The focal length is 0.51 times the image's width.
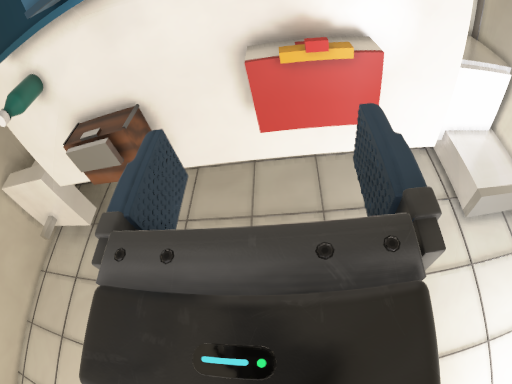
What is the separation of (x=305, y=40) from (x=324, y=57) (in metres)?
0.035

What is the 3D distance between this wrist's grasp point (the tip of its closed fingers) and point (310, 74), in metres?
0.264

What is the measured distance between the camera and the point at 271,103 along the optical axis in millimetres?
382

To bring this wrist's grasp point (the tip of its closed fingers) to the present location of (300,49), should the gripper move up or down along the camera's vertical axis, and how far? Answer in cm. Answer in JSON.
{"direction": "up", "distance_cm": 16.2}

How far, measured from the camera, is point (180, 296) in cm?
6.1

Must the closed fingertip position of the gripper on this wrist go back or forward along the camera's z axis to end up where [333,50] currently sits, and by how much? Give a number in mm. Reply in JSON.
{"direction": "forward", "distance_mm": 164}

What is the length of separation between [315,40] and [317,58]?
0.090 ft

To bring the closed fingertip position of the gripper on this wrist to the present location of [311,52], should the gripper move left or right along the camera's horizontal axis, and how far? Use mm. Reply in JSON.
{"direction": "right", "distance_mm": 69}

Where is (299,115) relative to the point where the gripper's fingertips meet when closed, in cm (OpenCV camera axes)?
(6.6, -9.7, 26.8)

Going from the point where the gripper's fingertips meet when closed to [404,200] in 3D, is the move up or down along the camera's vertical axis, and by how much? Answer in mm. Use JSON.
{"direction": "down", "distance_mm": 28}

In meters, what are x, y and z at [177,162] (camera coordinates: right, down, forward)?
(-0.043, -0.016, 0.136)

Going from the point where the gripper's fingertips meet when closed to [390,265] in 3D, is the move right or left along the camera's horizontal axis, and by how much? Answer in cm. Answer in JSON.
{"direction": "right", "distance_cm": 3.0}

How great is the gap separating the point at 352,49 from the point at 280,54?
0.096m

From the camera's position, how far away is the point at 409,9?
285 millimetres

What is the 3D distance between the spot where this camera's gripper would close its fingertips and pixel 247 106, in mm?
366

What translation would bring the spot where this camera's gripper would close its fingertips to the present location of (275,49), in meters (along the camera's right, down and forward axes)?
(0.026, -0.186, 0.214)

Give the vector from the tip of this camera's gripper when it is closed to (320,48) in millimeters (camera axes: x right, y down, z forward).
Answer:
(79, -159, 160)

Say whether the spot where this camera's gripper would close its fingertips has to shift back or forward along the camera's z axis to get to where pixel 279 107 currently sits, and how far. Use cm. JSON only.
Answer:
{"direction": "forward", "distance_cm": 25.8}

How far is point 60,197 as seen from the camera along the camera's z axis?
2.959 feet

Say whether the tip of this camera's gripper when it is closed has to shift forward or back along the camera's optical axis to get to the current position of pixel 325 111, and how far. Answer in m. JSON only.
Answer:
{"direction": "forward", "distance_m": 0.258}
